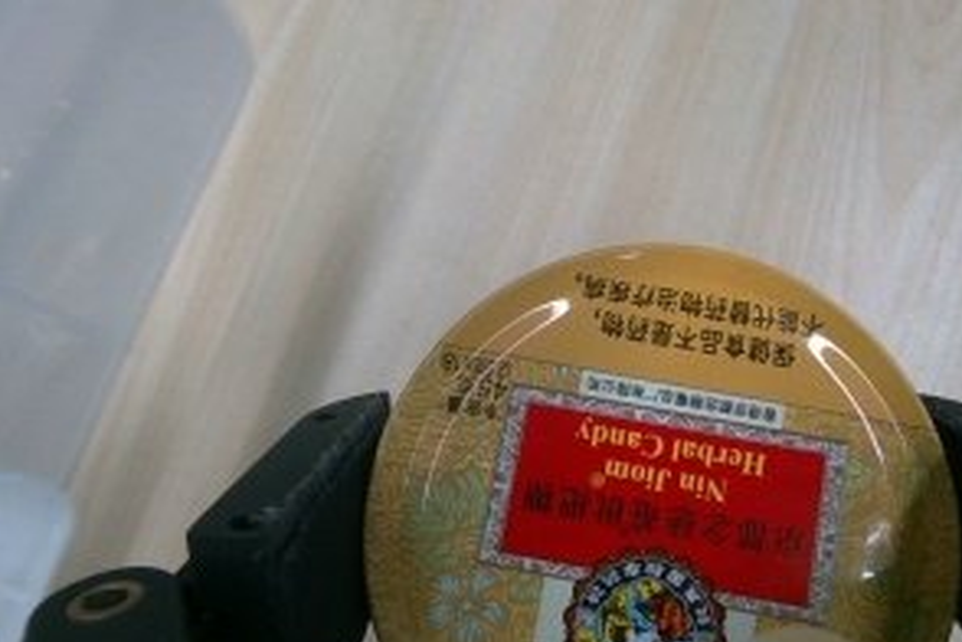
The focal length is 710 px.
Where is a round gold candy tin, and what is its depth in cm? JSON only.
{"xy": [659, 542], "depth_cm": 7.9}
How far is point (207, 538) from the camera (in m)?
0.065
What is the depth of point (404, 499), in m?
0.081
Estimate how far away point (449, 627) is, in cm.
7.9
